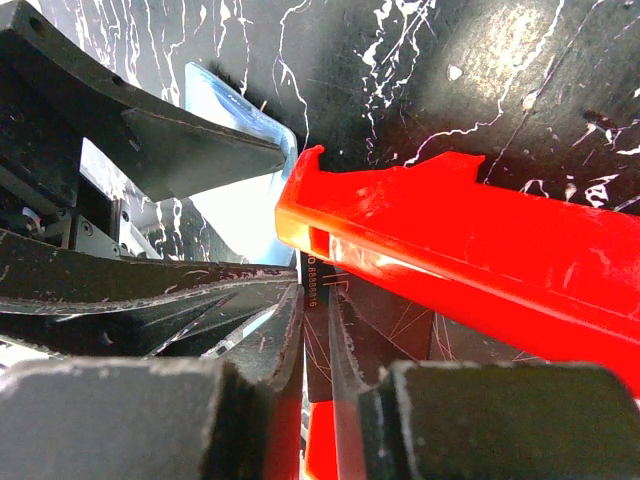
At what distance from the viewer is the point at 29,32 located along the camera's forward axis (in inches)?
5.39

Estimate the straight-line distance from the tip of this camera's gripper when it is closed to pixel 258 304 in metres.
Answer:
0.03

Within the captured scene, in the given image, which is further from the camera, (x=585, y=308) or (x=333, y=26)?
(x=333, y=26)

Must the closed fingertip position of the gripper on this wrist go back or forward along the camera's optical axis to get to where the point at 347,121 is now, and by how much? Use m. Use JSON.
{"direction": "forward", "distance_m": 0.024}

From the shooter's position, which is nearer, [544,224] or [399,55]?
[544,224]

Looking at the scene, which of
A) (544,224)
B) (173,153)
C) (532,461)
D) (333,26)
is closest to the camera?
(532,461)

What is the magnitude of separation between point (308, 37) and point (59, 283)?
13.8 centimetres

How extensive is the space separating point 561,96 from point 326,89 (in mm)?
95

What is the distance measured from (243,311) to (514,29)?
0.450 feet

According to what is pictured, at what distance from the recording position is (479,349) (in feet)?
0.52

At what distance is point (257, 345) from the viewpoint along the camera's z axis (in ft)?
0.29

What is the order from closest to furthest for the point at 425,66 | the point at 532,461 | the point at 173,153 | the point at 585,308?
the point at 532,461
the point at 585,308
the point at 425,66
the point at 173,153

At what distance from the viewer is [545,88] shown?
0.383 ft

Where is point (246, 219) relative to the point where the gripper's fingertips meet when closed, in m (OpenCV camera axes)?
(-0.049, -0.036, 0.109)

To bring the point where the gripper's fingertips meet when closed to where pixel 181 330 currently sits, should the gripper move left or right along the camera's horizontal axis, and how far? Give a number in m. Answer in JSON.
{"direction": "left", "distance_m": 0.052}

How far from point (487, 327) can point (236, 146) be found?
0.15 m

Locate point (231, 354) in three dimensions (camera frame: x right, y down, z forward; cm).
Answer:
(-2.0, 2.3, 8.3)

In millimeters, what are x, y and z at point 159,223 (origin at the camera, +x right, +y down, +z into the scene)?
(-160, -20, 381)

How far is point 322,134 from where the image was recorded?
18.7 cm

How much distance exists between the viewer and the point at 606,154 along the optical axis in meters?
0.11

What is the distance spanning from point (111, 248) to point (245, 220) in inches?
3.98

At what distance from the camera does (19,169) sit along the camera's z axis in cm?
13.3

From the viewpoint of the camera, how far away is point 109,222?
192 millimetres

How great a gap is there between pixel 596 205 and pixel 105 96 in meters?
0.18

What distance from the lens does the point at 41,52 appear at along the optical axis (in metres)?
0.14

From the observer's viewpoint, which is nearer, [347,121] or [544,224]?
[544,224]

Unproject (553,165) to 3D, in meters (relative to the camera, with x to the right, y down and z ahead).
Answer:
(0.073, -0.025, 0.123)
